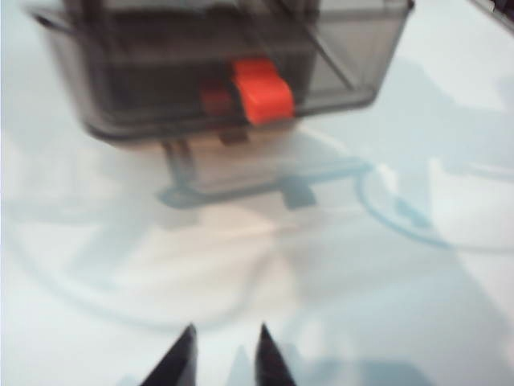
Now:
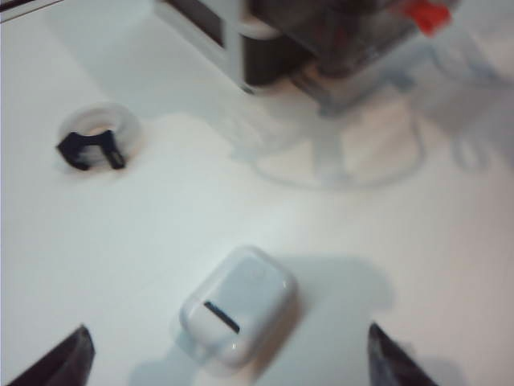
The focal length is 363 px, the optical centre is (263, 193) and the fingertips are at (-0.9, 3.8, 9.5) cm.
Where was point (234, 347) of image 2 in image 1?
out of view
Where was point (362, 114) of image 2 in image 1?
[206, 216]
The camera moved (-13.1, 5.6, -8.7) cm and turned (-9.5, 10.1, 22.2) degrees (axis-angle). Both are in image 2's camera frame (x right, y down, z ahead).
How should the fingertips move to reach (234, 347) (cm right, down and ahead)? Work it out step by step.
Match in image 1: out of view, so can't triangulate
Depth ≈ 16.2 cm
Right of the camera = (x - centre x) * depth / focal length = (234 - 263) * 16.2 / 363 = -1.3 cm
Down from the camera = (y - centre y) * depth / focal length = (347 - 193) * 16.2 / 363 = 6.9 cm
From the fingertips = (right, down, depth) - fingertips = (-1.3, 6.9, 16.2) - (-0.9, 3.8, 9.5) = (-0.4, 3.1, 6.7) cm
Between the fingers? no
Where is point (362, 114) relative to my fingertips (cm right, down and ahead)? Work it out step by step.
Match in image 1: (206, 216)
Lens distortion: small
Corrected for the turn = (206, 216) rotated by (9.5, -10.1, -22.2) degrees = (141, 190)
Disparity in x = 141 - 362 = -221 px
Pixels from centre = 141 - 263 = -122 px
Depth = (focal length * move right - pixels from centre * move ahead) / disparity = (363 * (-13.1) - (-122) * (-8.7)) / (-221) = (-4755.3 - 1061.4) / (-221) = -5816.7 / (-221) = 26.3 cm
Right of the camera = (x - centre x) * depth / focal length = (362 - 263) * 26.3 / 363 = 7.2 cm
Down from the camera = (y - centre y) * depth / focal length = (114 - 193) * 26.3 / 363 = -5.7 cm
From the fingertips = (right, down, depth) - fingertips = (7.2, -5.7, 26.3) - (-0.9, 3.8, 9.5) = (8.1, -9.5, 16.8) cm
Between the fingers? no
